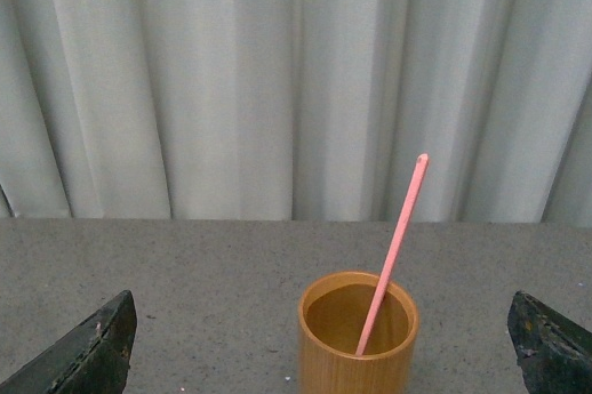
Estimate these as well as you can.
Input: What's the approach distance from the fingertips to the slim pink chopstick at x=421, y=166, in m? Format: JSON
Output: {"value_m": 0.174}
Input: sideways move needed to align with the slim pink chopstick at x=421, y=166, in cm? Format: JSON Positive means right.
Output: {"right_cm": 7.9}
